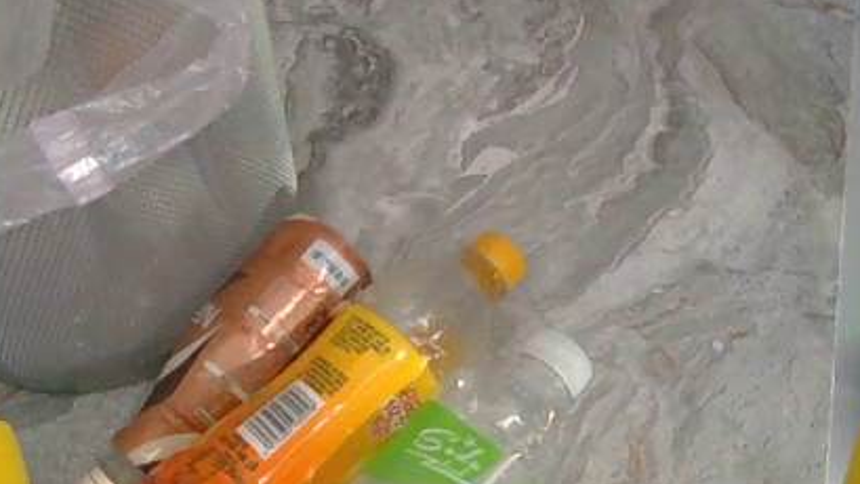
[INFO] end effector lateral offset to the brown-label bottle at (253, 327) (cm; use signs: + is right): -8
